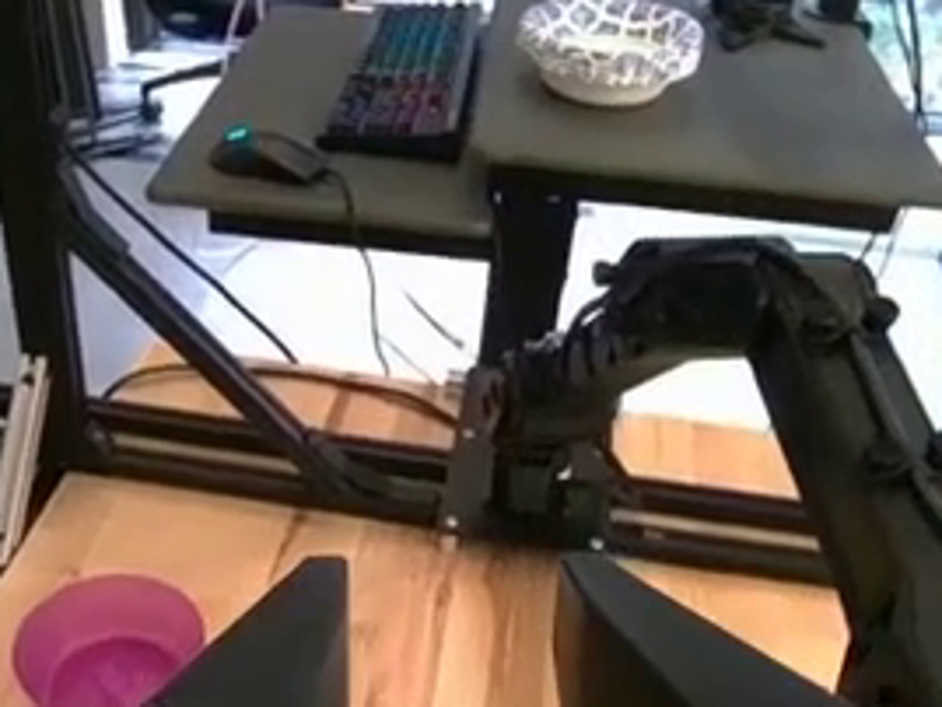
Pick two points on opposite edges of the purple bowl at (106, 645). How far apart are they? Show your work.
Actual size ~ 11.1 cm
Edge pixels: (35, 700), (170, 589)
Size in pixels = sqrt((170 - 35)**2 + (700 - 589)**2) = 175 px
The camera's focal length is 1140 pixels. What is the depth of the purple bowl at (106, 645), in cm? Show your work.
Depth = focal length * actual size / size in pixels = 1140 * 11.1 / 175 = 72.3 cm
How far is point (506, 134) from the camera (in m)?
1.156
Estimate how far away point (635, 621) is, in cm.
8.8
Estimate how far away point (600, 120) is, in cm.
119.8
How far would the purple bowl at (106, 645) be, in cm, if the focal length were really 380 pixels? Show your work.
Depth = focal length * actual size / size in pixels = 380 * 11.1 / 175 = 24.1 cm
